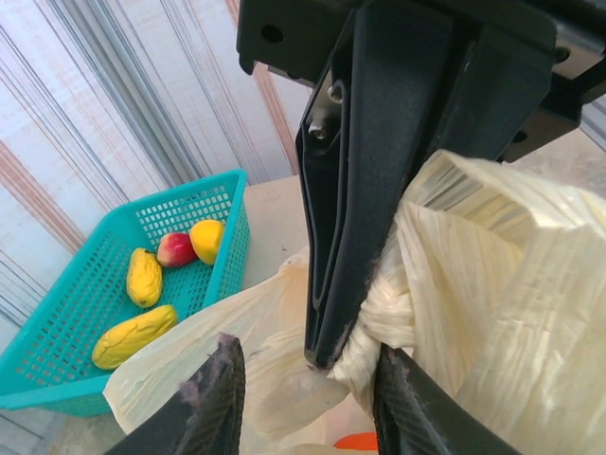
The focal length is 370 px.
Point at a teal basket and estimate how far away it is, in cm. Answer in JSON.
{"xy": [49, 373], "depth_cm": 43.3}
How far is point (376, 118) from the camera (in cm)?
7.5
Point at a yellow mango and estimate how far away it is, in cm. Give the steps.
Position in the image: (131, 336)
Edge pixels: (93, 362), (172, 306)
Size in the image = sqrt((172 - 93)^2 + (362 - 306)^2) = 97 px
Real size ≈ 12.3 cm
Distance from the camera = focal length * real size / size in the image = 370 * 12.3 / 97 = 46.9 cm
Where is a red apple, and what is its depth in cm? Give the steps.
Position in the image: (175, 250)
Edge pixels: (167, 233), (180, 266)
Size in the image = sqrt((180 - 167)^2 + (266 - 233)^2) = 35 px
Real size ≈ 5.7 cm
Distance from the camera = focal length * real size / size in the image = 370 * 5.7 / 35 = 60.3 cm
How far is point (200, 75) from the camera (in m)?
0.691
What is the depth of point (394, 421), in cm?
7.2
